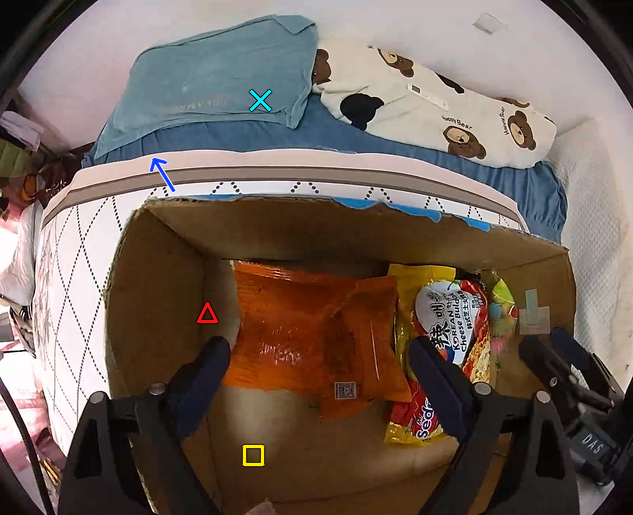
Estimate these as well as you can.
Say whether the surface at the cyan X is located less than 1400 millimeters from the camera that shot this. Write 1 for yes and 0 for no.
1
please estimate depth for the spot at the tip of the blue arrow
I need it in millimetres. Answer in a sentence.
Its depth is about 208 millimeters.
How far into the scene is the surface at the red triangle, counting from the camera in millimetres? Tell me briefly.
About 184 millimeters from the camera.
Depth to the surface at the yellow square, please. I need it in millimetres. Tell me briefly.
161 millimeters from the camera.
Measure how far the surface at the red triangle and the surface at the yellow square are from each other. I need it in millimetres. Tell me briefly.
approx 133 millimeters
